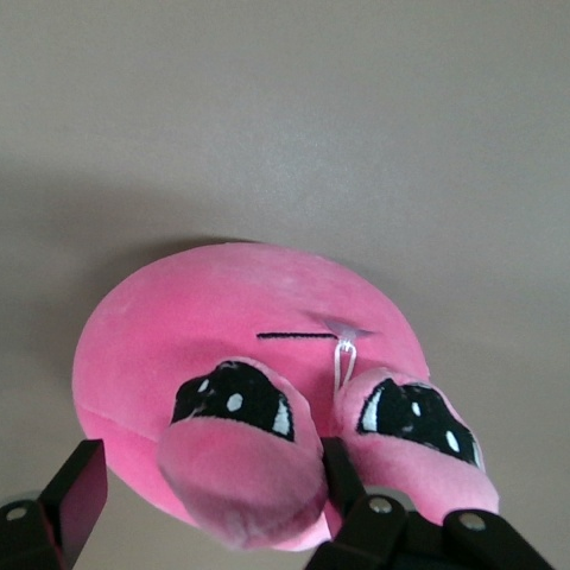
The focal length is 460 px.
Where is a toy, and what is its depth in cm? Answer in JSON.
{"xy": [211, 388], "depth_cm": 15.5}
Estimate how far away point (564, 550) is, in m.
0.37
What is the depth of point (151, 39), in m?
0.26
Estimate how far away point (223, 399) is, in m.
0.15
